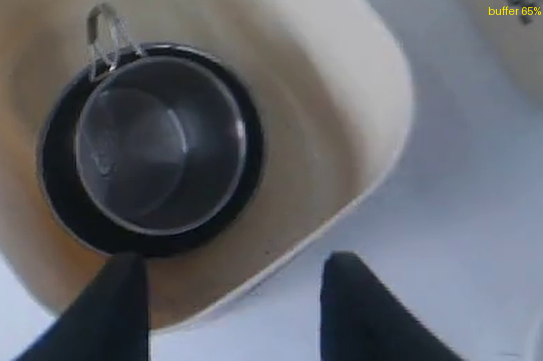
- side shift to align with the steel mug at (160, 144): 0.042 m to the left
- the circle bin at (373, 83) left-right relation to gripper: right
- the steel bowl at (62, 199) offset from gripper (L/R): 0.091 m to the left
